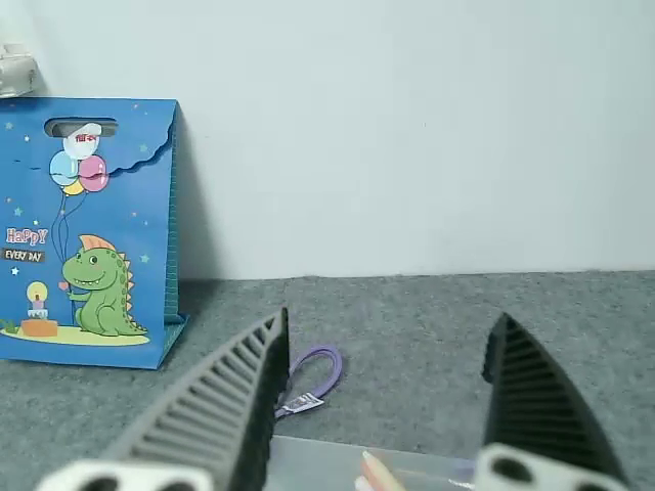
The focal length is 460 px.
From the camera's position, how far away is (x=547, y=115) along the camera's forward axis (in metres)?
0.438

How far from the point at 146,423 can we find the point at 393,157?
1.373 feet

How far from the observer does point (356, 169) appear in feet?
1.576

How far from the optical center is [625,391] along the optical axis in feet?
1.265

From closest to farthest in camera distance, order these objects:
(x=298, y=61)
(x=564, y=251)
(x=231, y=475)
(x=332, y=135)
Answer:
1. (x=231, y=475)
2. (x=298, y=61)
3. (x=332, y=135)
4. (x=564, y=251)

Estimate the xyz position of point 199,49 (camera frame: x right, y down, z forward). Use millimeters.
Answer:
(-117, -182, 428)

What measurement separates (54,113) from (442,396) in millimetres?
449

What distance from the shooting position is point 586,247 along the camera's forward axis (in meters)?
0.510

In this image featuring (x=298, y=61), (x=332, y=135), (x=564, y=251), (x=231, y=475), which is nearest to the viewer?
(x=231, y=475)

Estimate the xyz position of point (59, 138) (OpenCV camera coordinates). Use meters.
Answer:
(-0.257, -0.104, 0.449)

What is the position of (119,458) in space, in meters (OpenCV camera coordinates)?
(-0.034, 0.035, 0.076)

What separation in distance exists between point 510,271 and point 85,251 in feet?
1.487

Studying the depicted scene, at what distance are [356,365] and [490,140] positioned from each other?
25.5cm

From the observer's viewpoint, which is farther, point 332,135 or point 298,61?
point 332,135

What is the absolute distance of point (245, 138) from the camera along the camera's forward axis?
470 millimetres

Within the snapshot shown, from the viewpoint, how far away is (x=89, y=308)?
1.481 ft

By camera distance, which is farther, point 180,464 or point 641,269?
point 641,269

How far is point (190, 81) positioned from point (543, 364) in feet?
1.401

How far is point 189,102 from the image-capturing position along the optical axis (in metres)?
0.455

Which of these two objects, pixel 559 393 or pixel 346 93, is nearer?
pixel 559 393

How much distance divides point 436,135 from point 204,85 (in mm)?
231

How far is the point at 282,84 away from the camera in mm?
440

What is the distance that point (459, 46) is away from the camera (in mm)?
413
